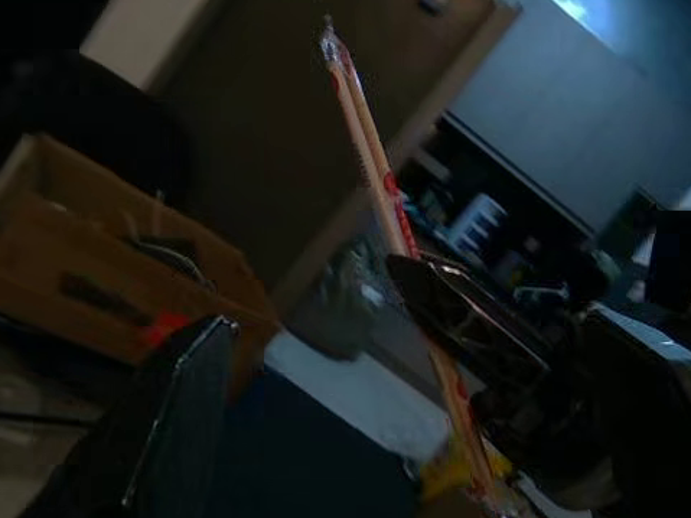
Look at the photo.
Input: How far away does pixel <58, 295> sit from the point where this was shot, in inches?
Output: 34.3 inches
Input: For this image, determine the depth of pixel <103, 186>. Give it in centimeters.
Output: 96.2 centimeters
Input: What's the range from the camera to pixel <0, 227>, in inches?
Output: 33.7 inches
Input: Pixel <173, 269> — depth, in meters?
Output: 0.900 meters
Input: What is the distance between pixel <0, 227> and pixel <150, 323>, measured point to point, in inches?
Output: 10.0 inches
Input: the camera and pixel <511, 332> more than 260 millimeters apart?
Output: no
